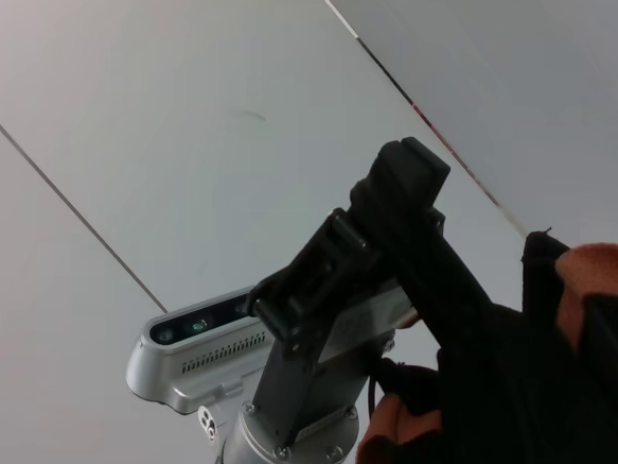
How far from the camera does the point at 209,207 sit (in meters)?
0.78

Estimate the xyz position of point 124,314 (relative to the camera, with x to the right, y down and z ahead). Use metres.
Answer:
(-0.217, 0.097, 0.762)

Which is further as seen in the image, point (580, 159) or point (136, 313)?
point (136, 313)

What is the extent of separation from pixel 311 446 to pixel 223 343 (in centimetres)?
6.9

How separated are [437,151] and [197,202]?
31.2 cm

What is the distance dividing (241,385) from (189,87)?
1.711 feet

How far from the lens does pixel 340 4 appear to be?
0.80 meters

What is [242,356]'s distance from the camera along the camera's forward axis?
34.3 cm

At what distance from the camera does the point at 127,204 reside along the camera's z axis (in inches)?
30.21

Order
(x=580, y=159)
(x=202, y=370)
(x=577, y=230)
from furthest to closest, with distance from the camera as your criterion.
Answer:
1. (x=577, y=230)
2. (x=580, y=159)
3. (x=202, y=370)

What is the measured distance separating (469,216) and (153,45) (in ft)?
1.47

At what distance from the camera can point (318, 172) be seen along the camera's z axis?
80.2 cm

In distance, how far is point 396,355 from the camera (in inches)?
31.77

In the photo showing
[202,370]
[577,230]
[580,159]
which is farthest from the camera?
[577,230]

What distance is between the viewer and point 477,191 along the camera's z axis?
835 mm

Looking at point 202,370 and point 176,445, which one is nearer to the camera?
point 202,370

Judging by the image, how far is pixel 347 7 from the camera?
79.4cm

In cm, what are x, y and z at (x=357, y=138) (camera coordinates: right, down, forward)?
(6.2, -11.9, 81.3)

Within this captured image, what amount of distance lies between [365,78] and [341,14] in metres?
0.08

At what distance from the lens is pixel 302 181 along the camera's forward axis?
799 millimetres

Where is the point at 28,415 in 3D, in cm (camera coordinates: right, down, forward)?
(-32.0, 20.9, 74.4)

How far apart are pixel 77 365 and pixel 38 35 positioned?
0.39m

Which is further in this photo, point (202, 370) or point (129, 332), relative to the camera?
point (129, 332)
